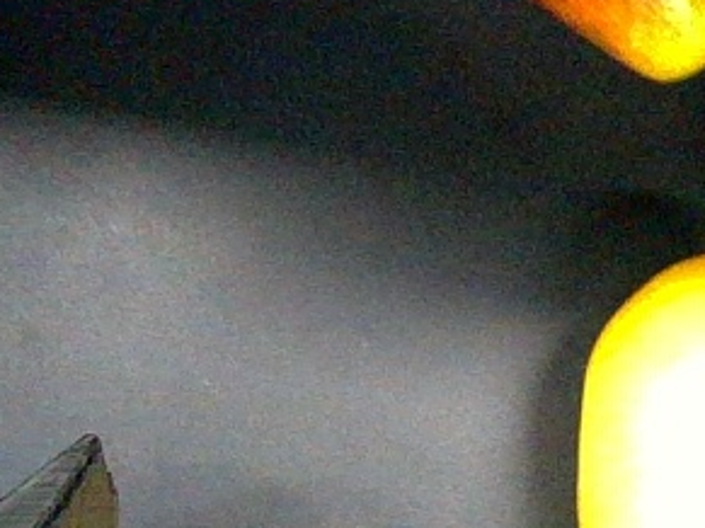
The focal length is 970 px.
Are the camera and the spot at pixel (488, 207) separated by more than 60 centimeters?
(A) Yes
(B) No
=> B
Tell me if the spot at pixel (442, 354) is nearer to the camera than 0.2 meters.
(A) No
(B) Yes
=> A
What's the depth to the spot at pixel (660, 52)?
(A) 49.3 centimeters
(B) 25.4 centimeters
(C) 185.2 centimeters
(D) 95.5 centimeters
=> B
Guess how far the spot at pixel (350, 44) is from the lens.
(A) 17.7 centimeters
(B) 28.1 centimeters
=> B
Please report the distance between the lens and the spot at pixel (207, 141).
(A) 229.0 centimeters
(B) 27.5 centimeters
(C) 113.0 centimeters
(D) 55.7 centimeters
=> B
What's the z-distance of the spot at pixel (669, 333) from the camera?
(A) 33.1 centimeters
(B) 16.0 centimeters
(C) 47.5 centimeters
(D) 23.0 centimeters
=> D
